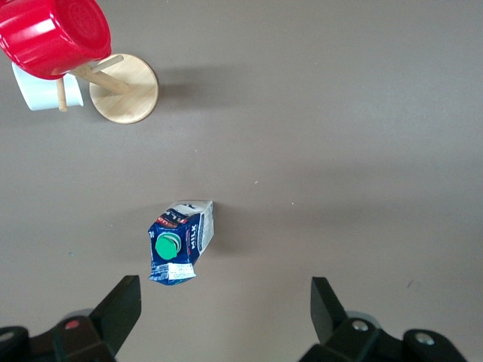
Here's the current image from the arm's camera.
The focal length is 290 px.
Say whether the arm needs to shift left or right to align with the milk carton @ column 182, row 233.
Left, I think.
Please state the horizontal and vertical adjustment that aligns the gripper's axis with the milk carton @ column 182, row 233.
The gripper should go 7.4 cm left and 2.6 cm down.
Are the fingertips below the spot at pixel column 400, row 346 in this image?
No.
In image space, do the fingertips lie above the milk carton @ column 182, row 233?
No.
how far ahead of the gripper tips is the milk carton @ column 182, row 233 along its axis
The milk carton @ column 182, row 233 is 23.4 cm ahead.
